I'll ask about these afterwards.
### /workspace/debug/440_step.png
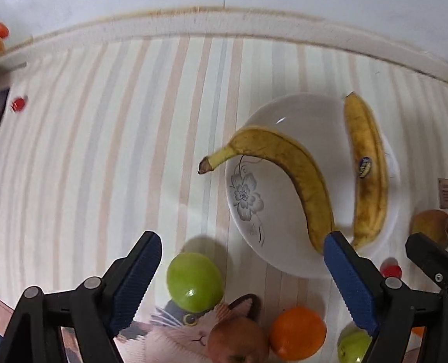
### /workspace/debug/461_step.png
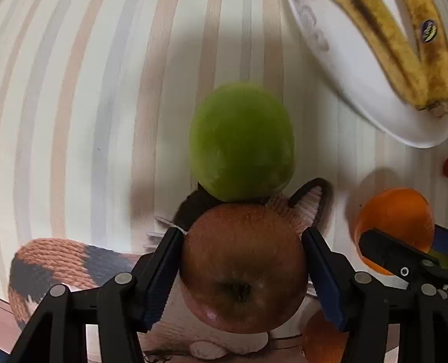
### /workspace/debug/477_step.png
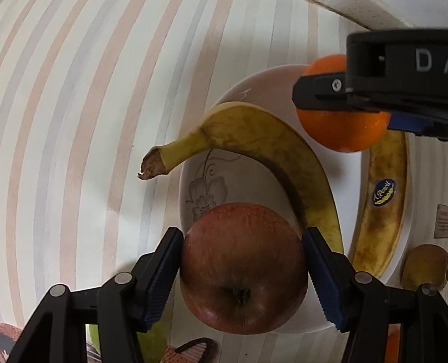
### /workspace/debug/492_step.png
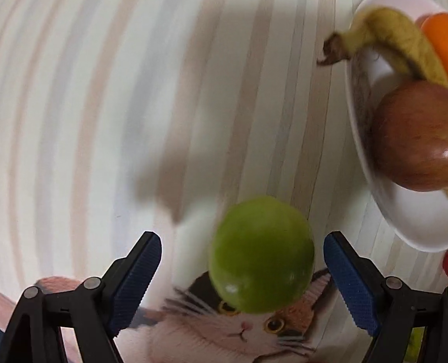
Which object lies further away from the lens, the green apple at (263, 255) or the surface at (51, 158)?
The surface at (51, 158)
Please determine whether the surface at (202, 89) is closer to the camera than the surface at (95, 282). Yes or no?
No
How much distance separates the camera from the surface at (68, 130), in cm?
Roughly 13.4 cm
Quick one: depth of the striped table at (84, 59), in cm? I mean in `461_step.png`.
Roughly 13.0 cm
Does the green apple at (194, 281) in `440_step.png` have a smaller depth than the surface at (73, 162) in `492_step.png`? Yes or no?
No
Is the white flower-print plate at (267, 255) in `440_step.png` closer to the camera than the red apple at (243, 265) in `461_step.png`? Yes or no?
No
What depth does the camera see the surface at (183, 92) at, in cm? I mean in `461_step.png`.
Roughly 13.9 cm
